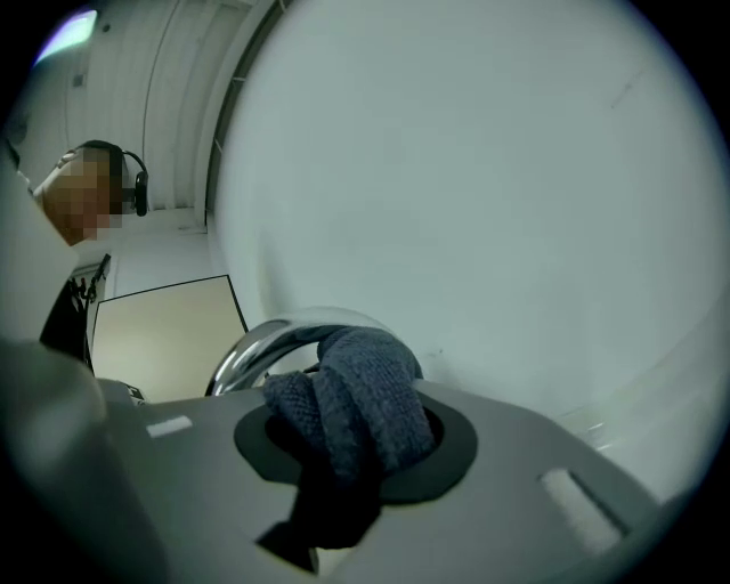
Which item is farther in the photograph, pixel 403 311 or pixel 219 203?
pixel 219 203

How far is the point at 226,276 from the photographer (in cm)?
99.1

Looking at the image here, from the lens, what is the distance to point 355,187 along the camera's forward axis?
0.21m

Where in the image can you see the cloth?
[349,407]

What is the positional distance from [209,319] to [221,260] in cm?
60.4

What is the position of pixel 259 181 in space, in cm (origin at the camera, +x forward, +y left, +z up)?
(43.8, 31.3, 33.0)

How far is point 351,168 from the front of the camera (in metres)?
0.21

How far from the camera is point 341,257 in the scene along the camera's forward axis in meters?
0.25

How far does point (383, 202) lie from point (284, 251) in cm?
27.8

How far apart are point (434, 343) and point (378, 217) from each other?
16.0 cm

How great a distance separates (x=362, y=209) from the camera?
8.26 inches

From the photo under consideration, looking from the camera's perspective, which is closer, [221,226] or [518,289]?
[518,289]

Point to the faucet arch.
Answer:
(258,346)

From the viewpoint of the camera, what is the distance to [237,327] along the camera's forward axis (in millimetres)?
815

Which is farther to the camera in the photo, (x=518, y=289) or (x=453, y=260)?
(x=453, y=260)

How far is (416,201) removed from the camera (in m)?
0.16

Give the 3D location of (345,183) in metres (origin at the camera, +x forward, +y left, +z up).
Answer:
(0.220, 0.022, 0.148)

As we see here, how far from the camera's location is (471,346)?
0.492ft

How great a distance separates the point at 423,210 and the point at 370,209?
70mm
